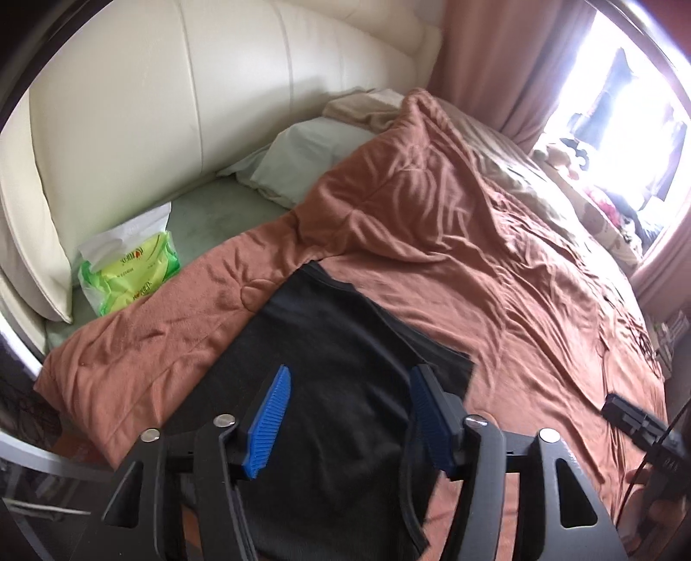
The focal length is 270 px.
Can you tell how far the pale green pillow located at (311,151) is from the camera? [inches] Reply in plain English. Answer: The depth of the pale green pillow located at (311,151) is 15.0 inches.
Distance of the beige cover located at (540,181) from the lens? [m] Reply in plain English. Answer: The beige cover located at (540,181) lies at roughly 0.828 meters from the camera.
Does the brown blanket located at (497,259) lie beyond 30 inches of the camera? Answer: no
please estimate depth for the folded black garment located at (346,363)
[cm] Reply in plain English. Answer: In this image, the depth of the folded black garment located at (346,363) is roughly 25.9 centimeters.
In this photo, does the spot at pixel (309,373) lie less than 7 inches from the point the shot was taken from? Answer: no
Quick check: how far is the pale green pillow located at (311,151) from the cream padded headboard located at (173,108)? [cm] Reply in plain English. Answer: The cream padded headboard located at (173,108) lies at a distance from the pale green pillow located at (311,151) of about 23.2 centimeters.
